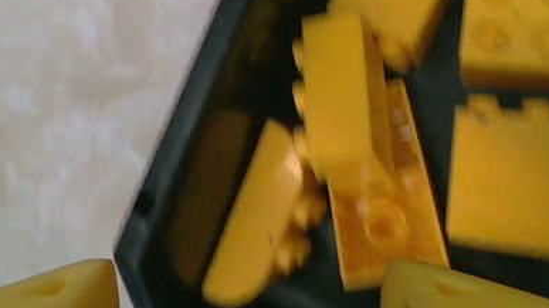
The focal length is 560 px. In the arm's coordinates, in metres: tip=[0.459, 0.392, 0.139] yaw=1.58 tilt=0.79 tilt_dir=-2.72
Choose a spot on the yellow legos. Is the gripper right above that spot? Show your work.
Yellow legos: at (521, 22)
Spot straight below the gripper: (355, 259)
Gap right in the image ≈ 0.055 m
Gap up in the image ≈ 0.068 m
Image right, in the arm's axes = (cos(yaw), sin(yaw)) = (cos(1.58), sin(1.58)) = (-0.009, 1.000)
Image up, in the arm's axes = (-sin(yaw), cos(yaw)) = (-1.000, -0.009)
Move = gap right · image right + gap up · image up = 0.055 · (-0.009, 1.000) + 0.068 · (-1.000, -0.009) = (-0.068, 0.054) m
Goal = tip + move = (0.459, 0.392) + (-0.068, 0.054) = (0.391, 0.446) m
Length of the move = √((-0.068)² + 0.054²) = 0.087 m
Lined up (within 0.02 m)? 0.087 ≥ 0.02, so no
